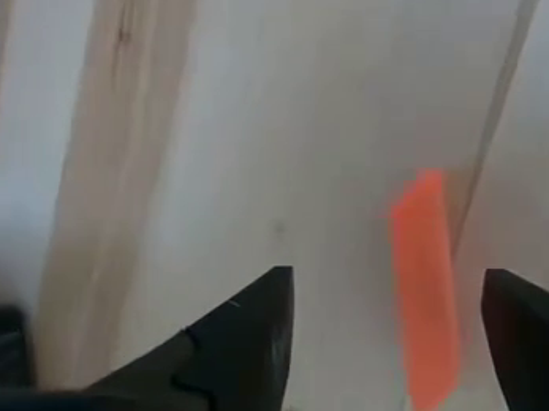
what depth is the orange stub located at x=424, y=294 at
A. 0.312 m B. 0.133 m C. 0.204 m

B. 0.133 m

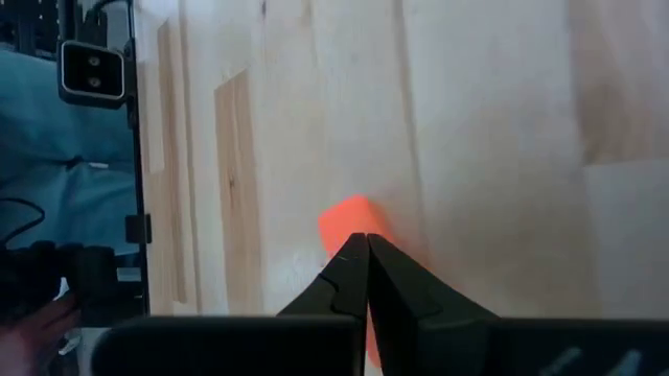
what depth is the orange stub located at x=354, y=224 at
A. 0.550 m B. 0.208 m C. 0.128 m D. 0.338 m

C. 0.128 m

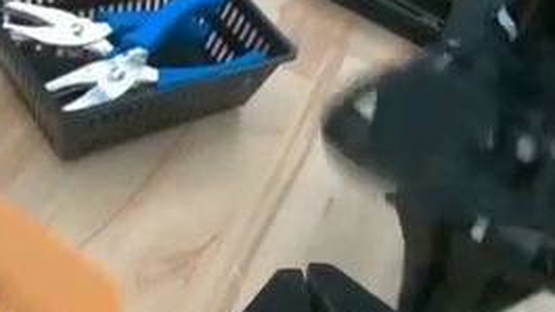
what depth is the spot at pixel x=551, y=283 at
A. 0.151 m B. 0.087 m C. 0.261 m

C. 0.261 m

